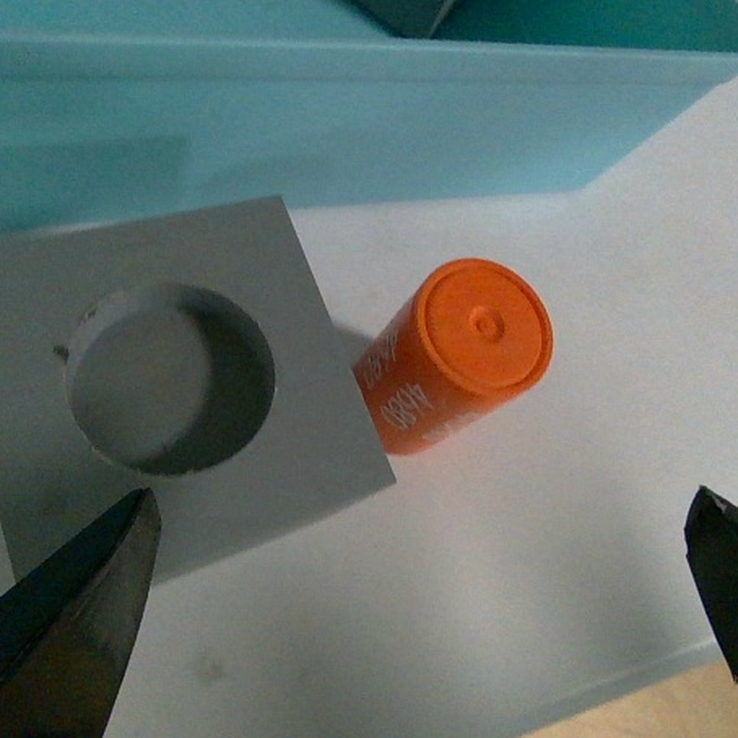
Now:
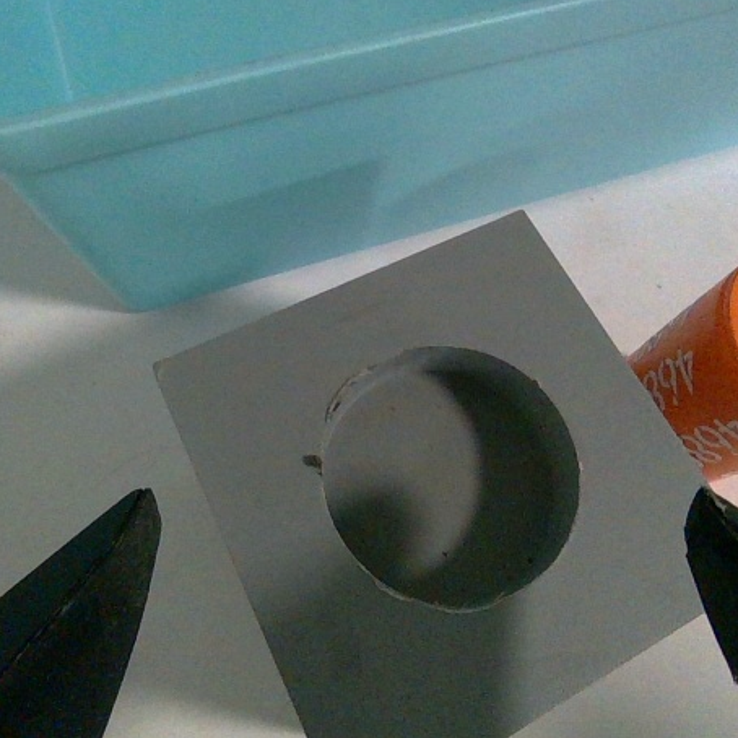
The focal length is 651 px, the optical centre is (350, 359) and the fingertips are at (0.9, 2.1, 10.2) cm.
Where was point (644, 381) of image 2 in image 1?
[373, 353]
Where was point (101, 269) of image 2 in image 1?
out of view
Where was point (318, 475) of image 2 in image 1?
[63, 363]
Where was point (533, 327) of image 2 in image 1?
[265, 284]
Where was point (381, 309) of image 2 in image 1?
[144, 247]
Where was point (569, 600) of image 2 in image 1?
[246, 483]
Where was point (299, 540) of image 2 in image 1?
[36, 409]
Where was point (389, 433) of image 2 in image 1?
[138, 349]
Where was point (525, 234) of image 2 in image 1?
[276, 214]
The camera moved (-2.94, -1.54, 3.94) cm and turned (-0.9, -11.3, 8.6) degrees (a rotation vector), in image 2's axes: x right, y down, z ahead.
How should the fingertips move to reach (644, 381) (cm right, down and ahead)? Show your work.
In image 1: (373, 353)
Lens distortion: small
Without the rotation = (373, 353) rotated by (0.9, 11.3, -8.6) degrees = (502, 329)
Disparity in x = 502 - 644 = -142 px
Pixels from centre = 502 - 350 = 152 px
Depth = (focal length * move right - pixels from centre * move ahead) / disparity = (651 * (-2.94) - 152 * 3.94) / (-142) = (-1913.94 - 598.88) / (-142) = -2512.82 / (-142) = 17.7 cm
Right of the camera = (x - centre x) * depth / focal length = (644 - 350) * 17.7 / 651 = 8.0 cm
Down from the camera = (y - centre y) * depth / focal length = (381 - 359) * 17.7 / 651 = 0.6 cm
Offset = (right, down, depth) - fingertips = (8.0, 0.6, 17.7) - (0.9, 2.1, 10.2) = (7.1, -1.5, 7.5) cm
If I closed now, would that point be between the fingertips? no
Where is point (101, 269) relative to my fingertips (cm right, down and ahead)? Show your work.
In image 1: out of view, so can't triangulate
Depth by eye: about 18.3 cm
Right of the camera = (x - centre x) * depth / focal length = (101 - 350) * 18.3 / 651 = -7.0 cm
Down from the camera = (y - centre y) * depth / focal length = (269 - 359) * 18.3 / 651 = -2.5 cm
Offset = (right, down, depth) - fingertips = (-7.0, -2.5, 18.3) - (0.9, 2.1, 10.2) = (-7.9, -4.6, 8.1) cm
If I closed now, would that point be between the fingertips? no
